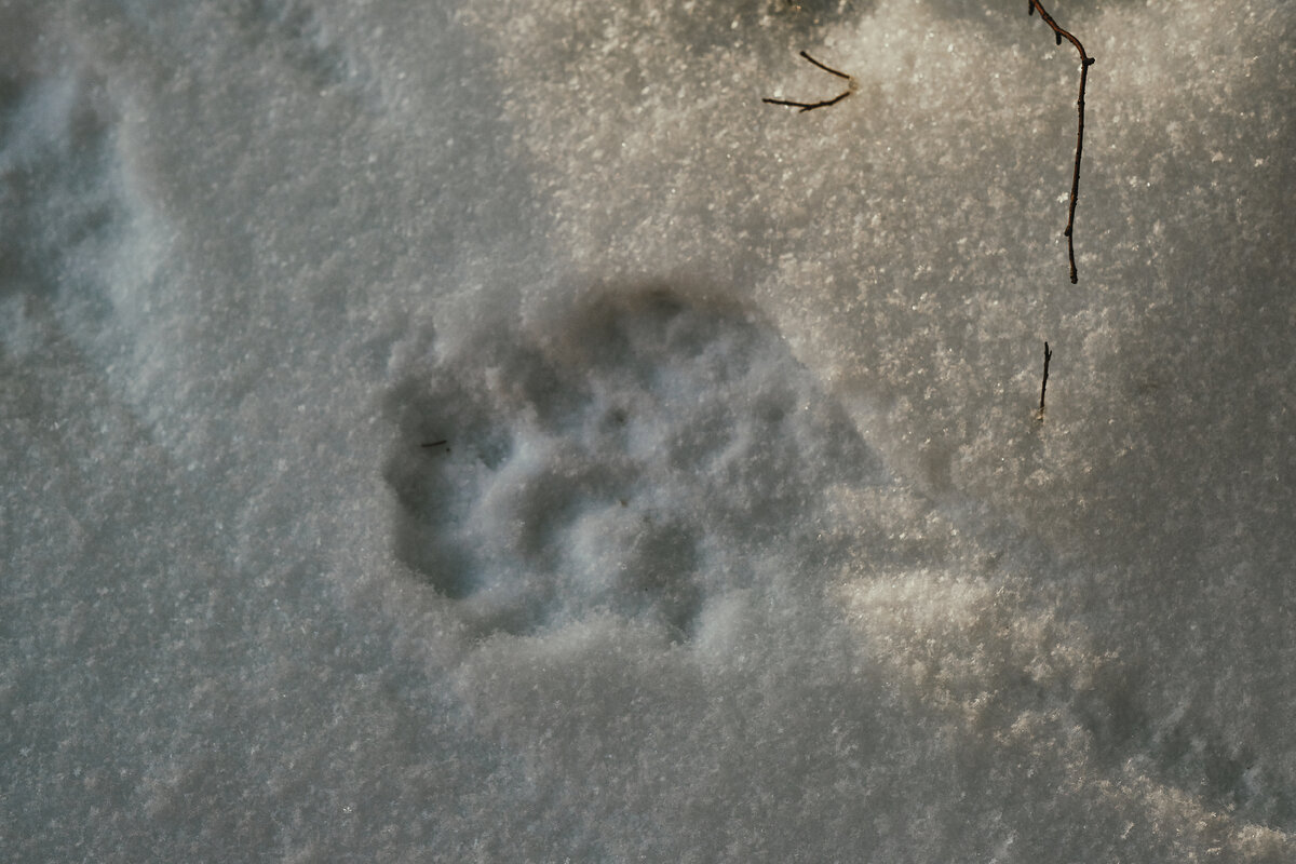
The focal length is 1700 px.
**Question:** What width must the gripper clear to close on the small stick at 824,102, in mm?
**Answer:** ~14 millimeters

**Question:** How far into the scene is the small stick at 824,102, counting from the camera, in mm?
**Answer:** ~406 millimeters

